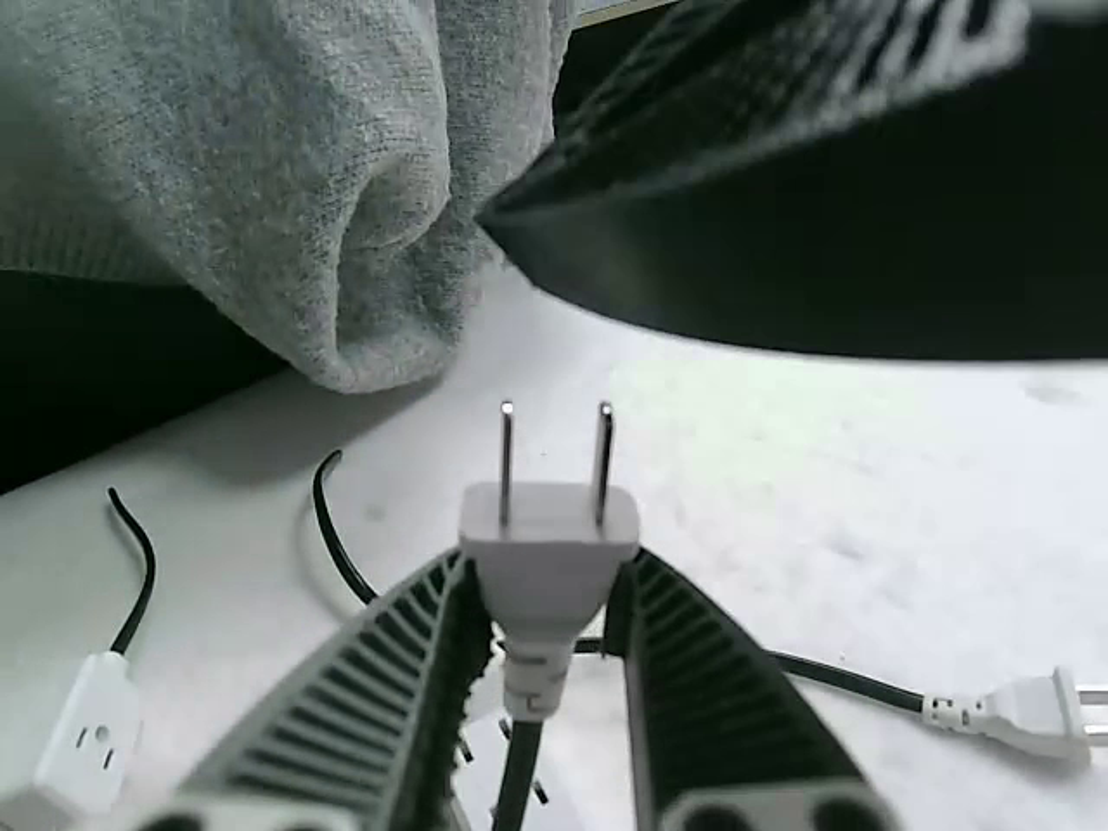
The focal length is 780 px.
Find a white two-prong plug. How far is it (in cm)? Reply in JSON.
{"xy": [547, 518], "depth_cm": 12.1}
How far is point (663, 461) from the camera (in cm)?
32.1
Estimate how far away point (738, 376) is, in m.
0.353
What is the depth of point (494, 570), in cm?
11.8
